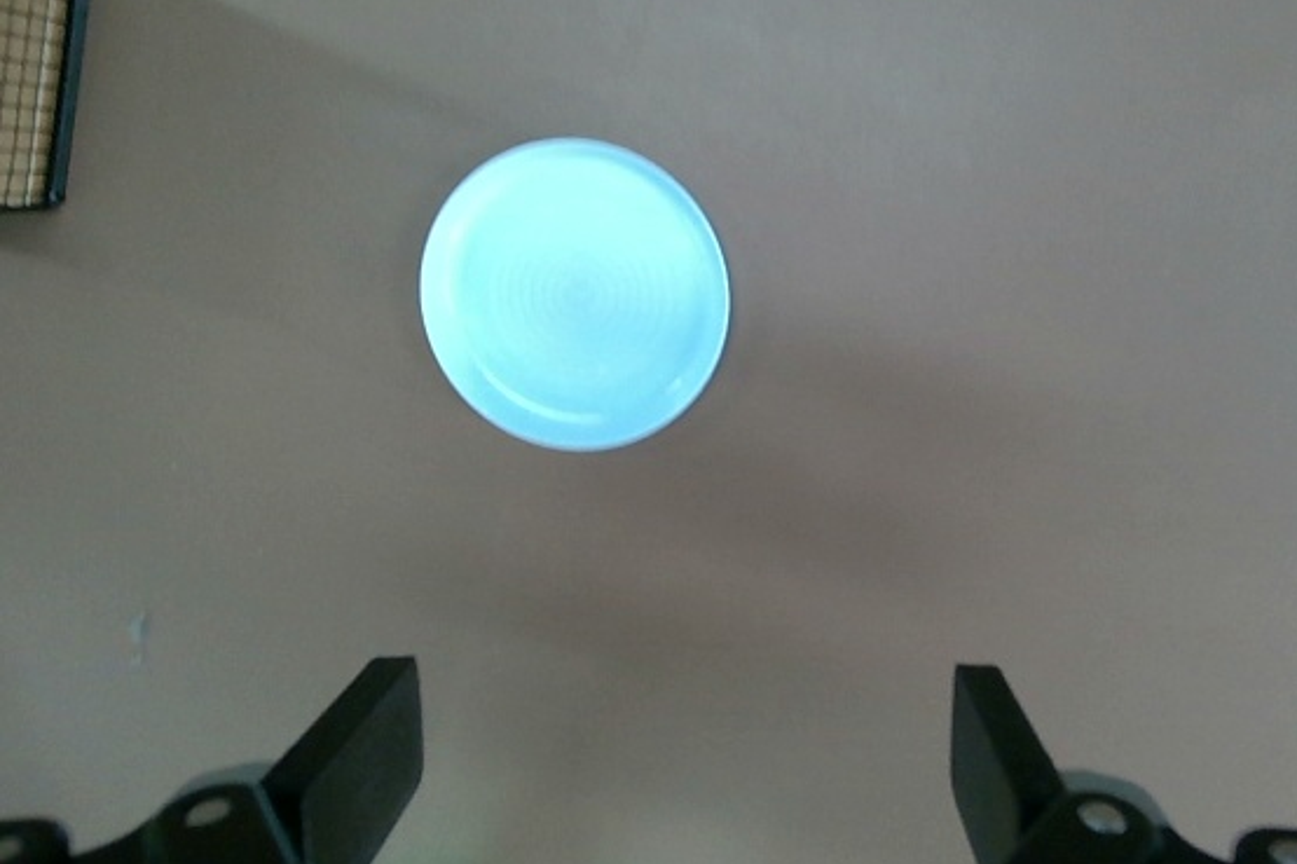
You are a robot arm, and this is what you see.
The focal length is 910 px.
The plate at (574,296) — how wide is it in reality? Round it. It's about 0.19m across.
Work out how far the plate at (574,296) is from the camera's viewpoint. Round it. Looks like 0.56m.
